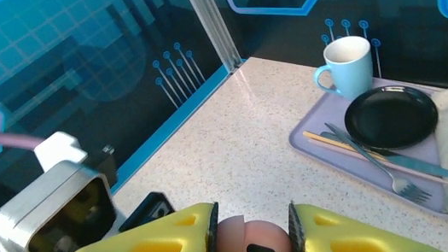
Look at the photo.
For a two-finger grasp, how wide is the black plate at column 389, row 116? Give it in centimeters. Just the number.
14.7

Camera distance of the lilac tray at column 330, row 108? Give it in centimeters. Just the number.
66.3

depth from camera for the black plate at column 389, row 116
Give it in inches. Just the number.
23.0

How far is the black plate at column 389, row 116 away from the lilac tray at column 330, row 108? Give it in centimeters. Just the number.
11.7

